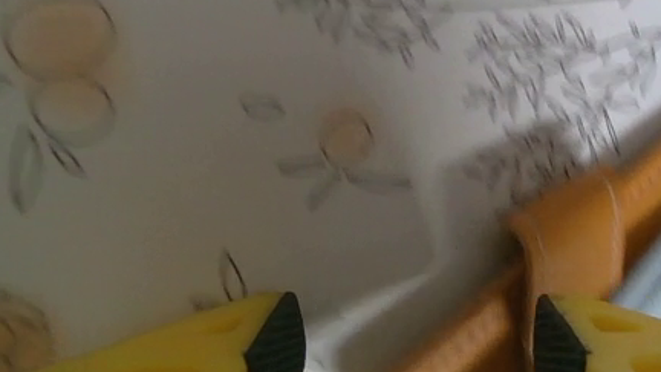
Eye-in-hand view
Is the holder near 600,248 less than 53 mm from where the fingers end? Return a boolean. True
